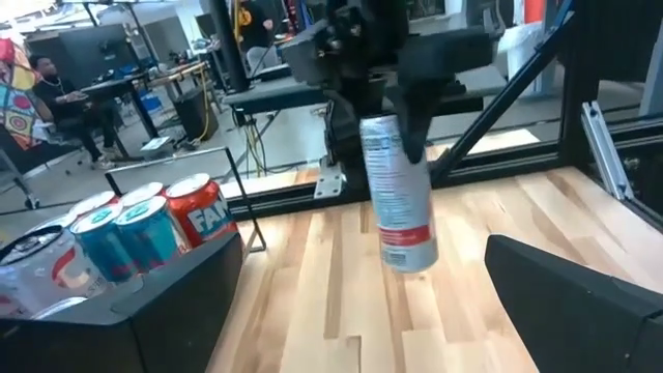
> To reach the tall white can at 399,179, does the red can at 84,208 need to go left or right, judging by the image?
right
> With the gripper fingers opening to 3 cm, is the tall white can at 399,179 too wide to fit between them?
yep
